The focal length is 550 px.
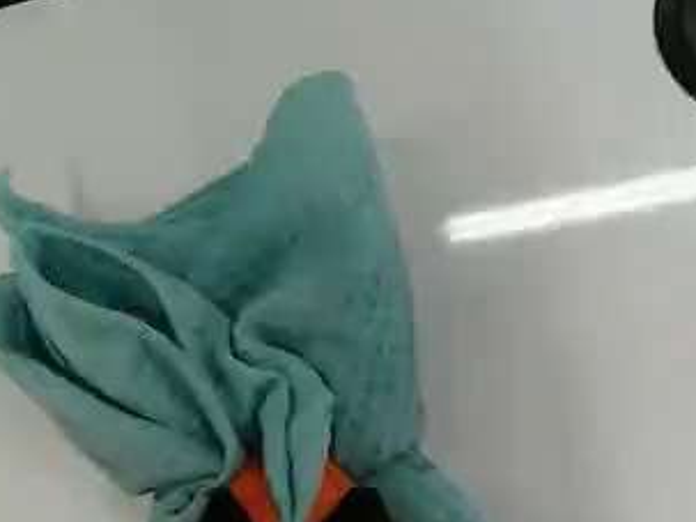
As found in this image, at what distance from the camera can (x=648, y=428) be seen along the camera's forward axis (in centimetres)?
21.1

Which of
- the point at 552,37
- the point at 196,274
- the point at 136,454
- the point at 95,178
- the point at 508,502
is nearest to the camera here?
the point at 136,454

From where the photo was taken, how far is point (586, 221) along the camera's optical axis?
237 millimetres

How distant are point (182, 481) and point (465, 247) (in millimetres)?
145

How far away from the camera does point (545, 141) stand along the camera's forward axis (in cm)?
24.8

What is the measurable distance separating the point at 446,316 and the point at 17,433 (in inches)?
7.10

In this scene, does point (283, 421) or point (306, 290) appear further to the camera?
point (306, 290)

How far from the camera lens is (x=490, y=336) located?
0.221 metres

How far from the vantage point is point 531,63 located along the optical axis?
26.0 centimetres

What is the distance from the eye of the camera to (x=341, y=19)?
26.5cm

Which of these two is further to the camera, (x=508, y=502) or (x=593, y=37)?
(x=593, y=37)

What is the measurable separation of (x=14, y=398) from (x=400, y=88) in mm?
207

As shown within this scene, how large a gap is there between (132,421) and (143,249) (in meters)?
0.057

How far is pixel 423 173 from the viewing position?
0.242 meters

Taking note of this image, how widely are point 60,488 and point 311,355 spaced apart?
0.128m

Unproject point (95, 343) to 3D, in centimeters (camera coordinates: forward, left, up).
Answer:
(15.3, 7.4, -2.4)

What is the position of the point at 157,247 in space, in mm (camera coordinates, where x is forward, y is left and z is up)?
(175, 61, 5)

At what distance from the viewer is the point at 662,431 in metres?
0.211

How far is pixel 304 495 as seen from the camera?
12.3 centimetres

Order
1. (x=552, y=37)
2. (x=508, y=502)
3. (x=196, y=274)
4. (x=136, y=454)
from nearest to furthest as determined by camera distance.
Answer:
(x=136, y=454), (x=196, y=274), (x=508, y=502), (x=552, y=37)

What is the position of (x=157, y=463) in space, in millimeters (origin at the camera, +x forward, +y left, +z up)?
(144, 54, -57)

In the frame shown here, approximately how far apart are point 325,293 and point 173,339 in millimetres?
46
